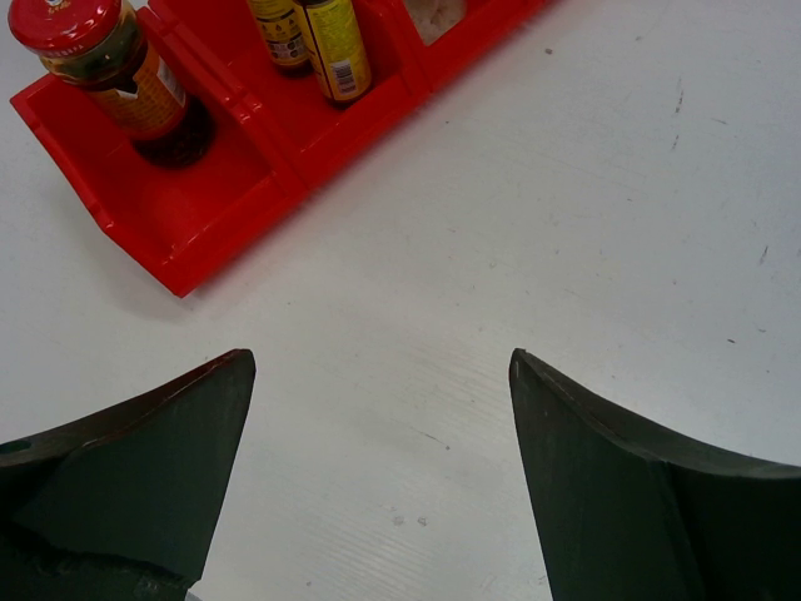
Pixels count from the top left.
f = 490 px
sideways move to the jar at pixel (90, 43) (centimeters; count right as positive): -17.8
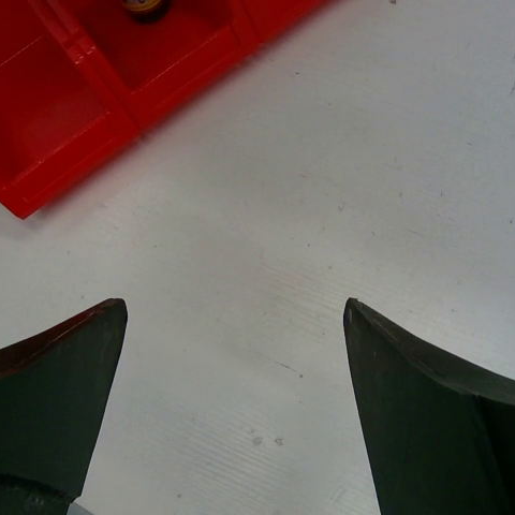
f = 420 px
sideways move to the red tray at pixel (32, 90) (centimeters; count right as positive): -20.0
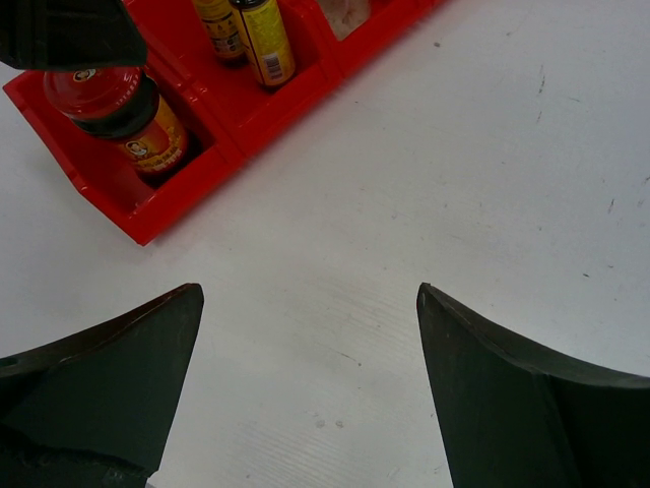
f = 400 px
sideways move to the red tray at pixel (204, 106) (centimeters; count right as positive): -9.6
